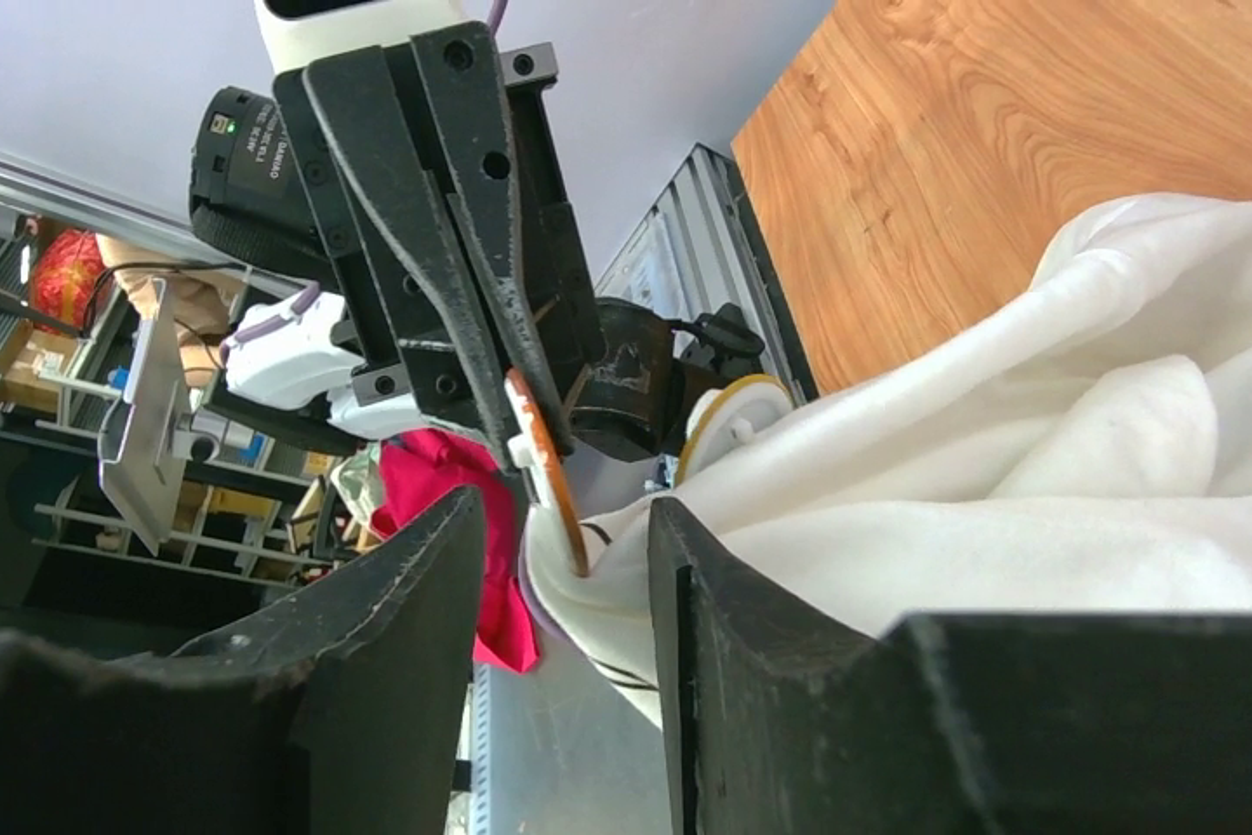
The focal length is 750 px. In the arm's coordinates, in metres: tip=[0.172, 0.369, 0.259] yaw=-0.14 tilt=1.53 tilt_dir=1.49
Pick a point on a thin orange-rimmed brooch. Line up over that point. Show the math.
Thin orange-rimmed brooch: pixel (550, 472)
Going straight down, the gripper lands at: (564, 503)
Offset right in the picture: about 0.009 m
Offset up in the picture: about 0.000 m
Picture right, in the arm's axes = (cos(yaw), sin(yaw)) = (cos(-0.14), sin(-0.14)) = (0.990, -0.140)
Picture up, in the arm's axes = (-sin(yaw), cos(yaw)) = (0.140, 0.990)
Move = offset right * picture right + offset up * picture up = 0.009 * (0.990, -0.140) + 0.000 * (0.140, 0.990) = (0.009, -0.001) m
New position = tip + move = (0.172, 0.369) + (0.009, -0.001) = (0.181, 0.368) m
Distance to move = sqrt(0.009^2 + (-0.001)^2) = 0.009 m
Lined up to begin with (within 0.02 m)? 0.009 < 0.02, so yes
